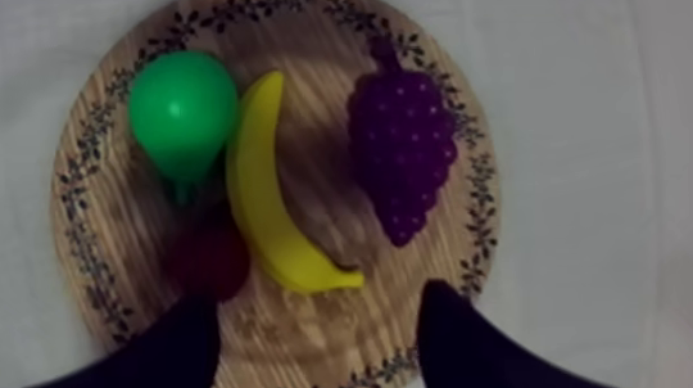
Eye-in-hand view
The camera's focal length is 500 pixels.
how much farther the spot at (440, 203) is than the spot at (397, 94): 53 mm
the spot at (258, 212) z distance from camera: 284 mm
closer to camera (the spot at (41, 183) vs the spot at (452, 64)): the spot at (41, 183)
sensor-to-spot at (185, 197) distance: 300 mm
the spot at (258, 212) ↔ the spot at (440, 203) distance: 131 mm
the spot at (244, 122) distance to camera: 281 mm
